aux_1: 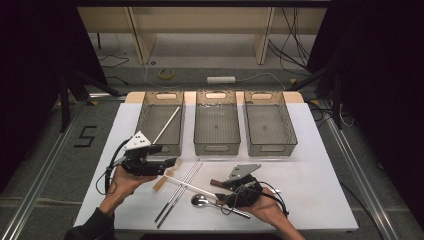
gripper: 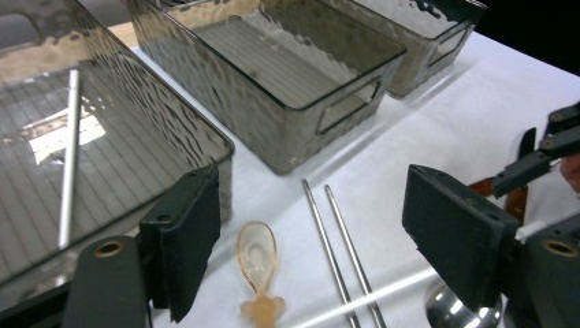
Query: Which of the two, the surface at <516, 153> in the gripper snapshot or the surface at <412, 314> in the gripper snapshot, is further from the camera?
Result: The surface at <516, 153> in the gripper snapshot is deeper.
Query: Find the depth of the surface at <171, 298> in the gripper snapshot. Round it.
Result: 3 inches, roughly.
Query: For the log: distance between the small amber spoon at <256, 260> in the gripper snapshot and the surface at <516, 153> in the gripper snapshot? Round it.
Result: Looks like 12 inches.
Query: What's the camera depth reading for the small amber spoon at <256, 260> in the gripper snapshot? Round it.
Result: The camera is 8 inches from the small amber spoon at <256, 260> in the gripper snapshot.
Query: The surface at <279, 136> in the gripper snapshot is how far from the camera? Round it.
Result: It's 9 inches away.
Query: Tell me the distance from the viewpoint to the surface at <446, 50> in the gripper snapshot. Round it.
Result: It's roughly 14 inches from the lens.
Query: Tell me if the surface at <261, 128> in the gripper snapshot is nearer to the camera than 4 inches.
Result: No.
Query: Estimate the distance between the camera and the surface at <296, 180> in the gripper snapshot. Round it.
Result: Around 10 inches.
